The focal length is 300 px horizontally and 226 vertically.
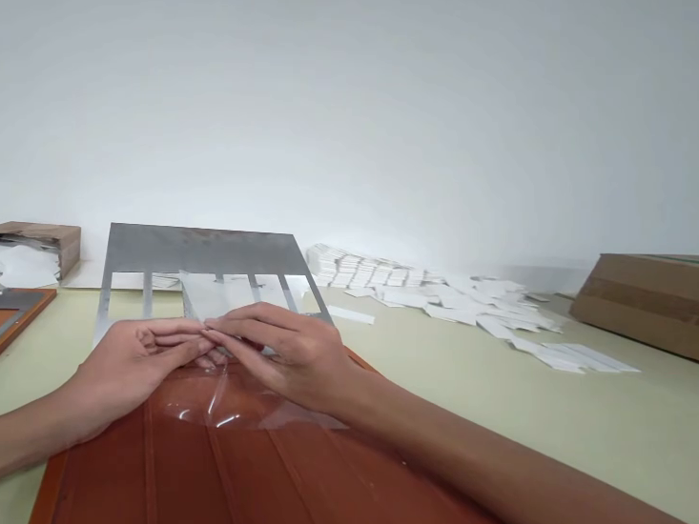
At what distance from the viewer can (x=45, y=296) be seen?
31.1 cm

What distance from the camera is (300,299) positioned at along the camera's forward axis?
0.416m

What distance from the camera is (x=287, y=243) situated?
1.567ft

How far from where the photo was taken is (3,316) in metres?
0.241

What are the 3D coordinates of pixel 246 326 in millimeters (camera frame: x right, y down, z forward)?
(-73, 64, 215)

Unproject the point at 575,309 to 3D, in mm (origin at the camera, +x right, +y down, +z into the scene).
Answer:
(432, 127, 853)

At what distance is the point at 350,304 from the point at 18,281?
0.589 metres

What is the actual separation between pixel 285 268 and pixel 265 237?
76mm

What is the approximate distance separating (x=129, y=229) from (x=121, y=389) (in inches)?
10.70

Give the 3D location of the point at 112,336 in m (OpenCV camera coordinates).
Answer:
(-0.169, 0.077, 0.183)

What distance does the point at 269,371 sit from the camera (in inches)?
8.70

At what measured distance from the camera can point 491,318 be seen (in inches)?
27.68

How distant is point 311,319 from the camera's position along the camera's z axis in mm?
226

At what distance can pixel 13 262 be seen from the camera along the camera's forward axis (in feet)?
1.099

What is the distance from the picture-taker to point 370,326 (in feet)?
1.826
